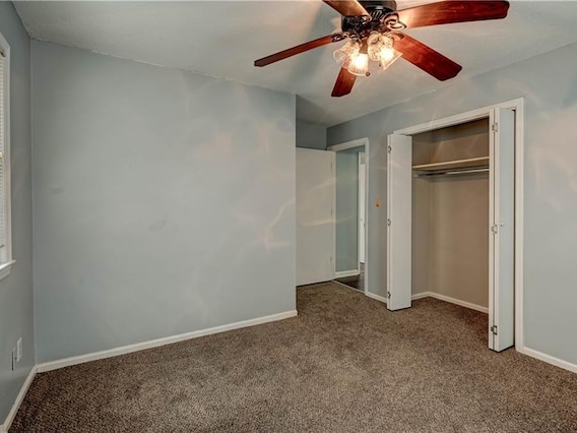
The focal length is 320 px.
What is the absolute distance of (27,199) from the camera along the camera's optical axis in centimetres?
221

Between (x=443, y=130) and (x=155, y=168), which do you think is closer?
(x=155, y=168)

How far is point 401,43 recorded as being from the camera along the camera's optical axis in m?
1.74

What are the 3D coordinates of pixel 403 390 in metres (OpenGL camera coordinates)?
(0.75, -1.13, -2.08)

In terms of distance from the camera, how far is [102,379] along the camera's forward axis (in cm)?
224

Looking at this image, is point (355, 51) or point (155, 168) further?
point (155, 168)

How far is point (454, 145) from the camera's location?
377 cm

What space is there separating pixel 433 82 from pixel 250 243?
235 centimetres

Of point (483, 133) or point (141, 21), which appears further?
point (483, 133)

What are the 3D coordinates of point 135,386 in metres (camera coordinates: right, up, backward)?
(-1.02, -1.14, -2.16)

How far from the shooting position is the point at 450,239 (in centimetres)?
392

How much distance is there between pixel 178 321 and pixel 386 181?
2.75m

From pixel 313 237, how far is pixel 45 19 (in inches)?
144

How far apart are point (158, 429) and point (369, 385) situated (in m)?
1.30

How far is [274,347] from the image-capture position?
2734mm

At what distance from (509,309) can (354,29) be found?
8.20 feet

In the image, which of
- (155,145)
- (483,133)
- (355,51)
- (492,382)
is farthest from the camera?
(483,133)

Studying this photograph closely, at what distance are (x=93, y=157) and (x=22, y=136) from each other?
45 cm

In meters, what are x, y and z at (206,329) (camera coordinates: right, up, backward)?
(-0.76, -1.05, -2.99)

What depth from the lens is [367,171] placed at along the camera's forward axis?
165 inches

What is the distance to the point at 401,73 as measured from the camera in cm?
288

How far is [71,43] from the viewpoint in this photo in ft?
7.74

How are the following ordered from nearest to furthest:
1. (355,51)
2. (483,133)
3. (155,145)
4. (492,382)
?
(355,51)
(492,382)
(155,145)
(483,133)
